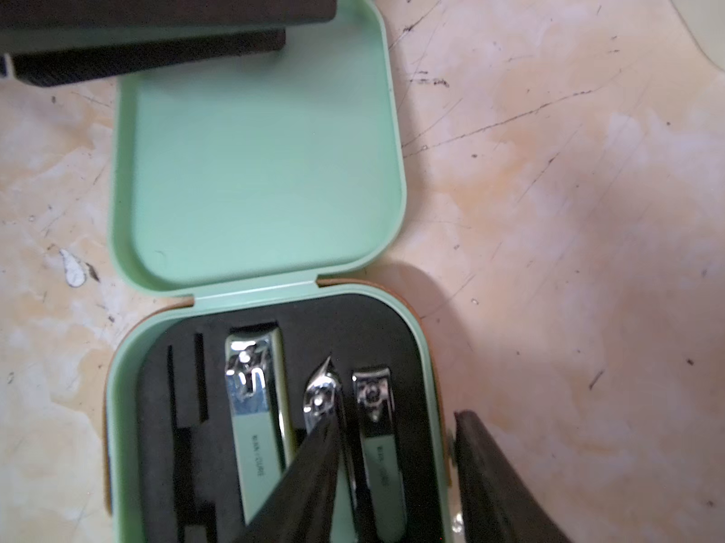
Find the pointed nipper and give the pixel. 321,390
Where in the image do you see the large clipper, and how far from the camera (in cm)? 253,399, 10.7 centimeters
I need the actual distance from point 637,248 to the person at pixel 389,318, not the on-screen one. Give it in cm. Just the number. can't see any person
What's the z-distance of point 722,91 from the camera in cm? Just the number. 10.4
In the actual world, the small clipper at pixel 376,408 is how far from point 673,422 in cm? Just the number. 10.6
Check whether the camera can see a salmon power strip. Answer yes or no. no
